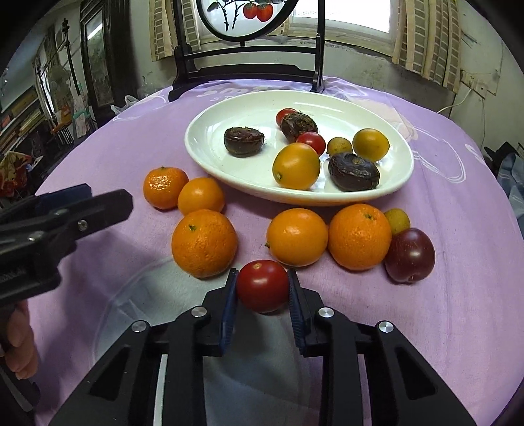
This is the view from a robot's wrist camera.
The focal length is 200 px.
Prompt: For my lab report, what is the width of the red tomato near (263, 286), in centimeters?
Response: 2.8 cm

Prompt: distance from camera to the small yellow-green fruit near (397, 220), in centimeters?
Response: 13.0 cm

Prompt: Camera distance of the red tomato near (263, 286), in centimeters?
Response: 10.0 cm

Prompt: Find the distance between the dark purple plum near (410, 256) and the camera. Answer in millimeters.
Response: 104 mm

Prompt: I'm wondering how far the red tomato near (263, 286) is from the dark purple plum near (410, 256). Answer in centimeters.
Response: 9.6 cm

